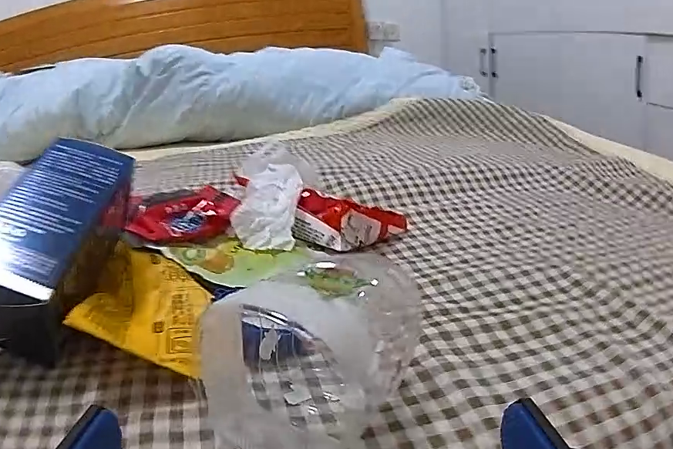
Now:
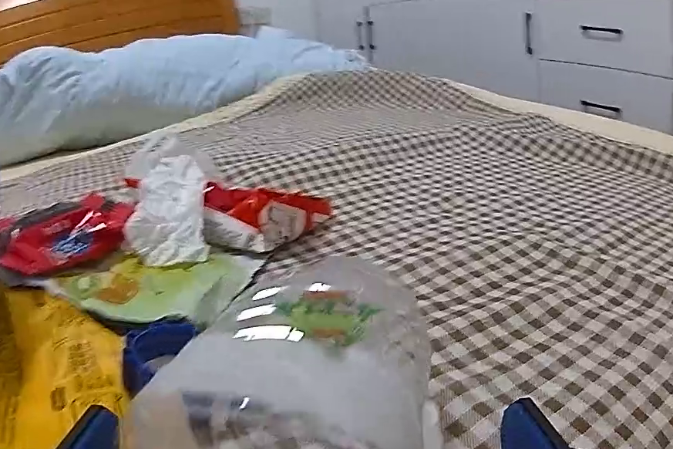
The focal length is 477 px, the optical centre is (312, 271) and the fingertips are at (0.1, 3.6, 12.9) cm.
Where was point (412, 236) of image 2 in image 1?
[466, 254]
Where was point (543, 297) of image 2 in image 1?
[551, 315]
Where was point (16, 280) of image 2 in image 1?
[139, 243]
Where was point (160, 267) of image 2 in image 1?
[254, 250]
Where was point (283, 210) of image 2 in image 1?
[361, 219]
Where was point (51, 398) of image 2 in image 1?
[153, 326]
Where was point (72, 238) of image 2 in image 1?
[187, 218]
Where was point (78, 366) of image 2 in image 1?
[177, 310]
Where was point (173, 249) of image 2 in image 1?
[267, 238]
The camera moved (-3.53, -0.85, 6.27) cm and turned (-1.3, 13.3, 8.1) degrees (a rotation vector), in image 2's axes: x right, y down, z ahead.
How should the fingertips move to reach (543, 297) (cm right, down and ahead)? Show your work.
Same point in image 1: (551, 315)
Lens distortion: large, but it mostly cancels out here
With the camera's turn undone = (551, 315) rotated by (1.3, -13.3, -8.1) degrees = (428, 277)
Shift in x = 428 - 543 = -115 px
Pixels from centre = 428 - 312 = 116 px
Depth = (focal length · move right - pixels from centre · move ahead) / shift = (477 · (-3.53) - 116 · 6.27) / (-115) = (-1683.81 - 727.32) / (-115) = -2411.13 / (-115) = 21.0 cm
Right of the camera ≈ 11.2 cm
Down from the camera ≈ 1.3 cm
Offset = (right, down, depth) - fingertips = (11.2, 1.3, 21.0) - (0.1, 3.6, 12.9) = (11.1, -2.3, 8.1) cm
If I closed now, would that point be between the fingertips? no
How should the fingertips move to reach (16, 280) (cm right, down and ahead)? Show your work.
Same point in image 1: (139, 243)
Lens distortion: too large to triangulate
Depth by eye ≈ 21.5 cm
Right of the camera ≈ -15.5 cm
Down from the camera ≈ 0.5 cm
Offset = (right, down, depth) - fingertips = (-15.5, 0.5, 21.5) - (0.1, 3.6, 12.9) = (-15.6, -3.1, 8.6) cm
If I closed now, would that point be between the fingertips? no
